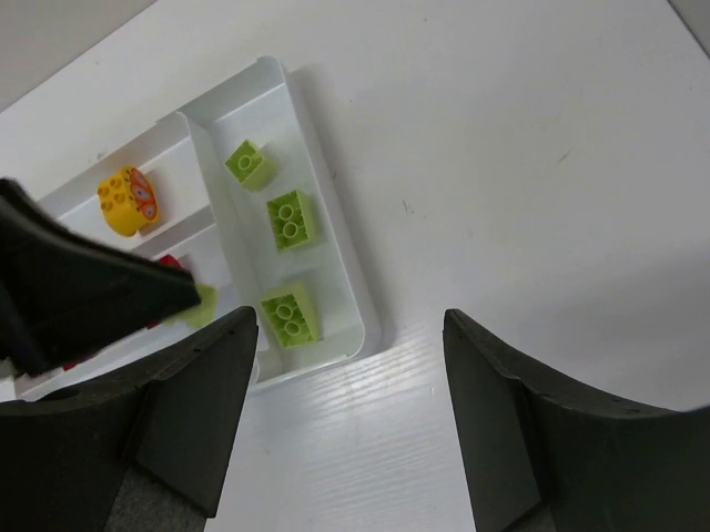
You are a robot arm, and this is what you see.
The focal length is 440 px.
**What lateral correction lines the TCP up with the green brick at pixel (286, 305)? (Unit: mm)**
left: 56

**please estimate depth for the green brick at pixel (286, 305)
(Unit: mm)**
340

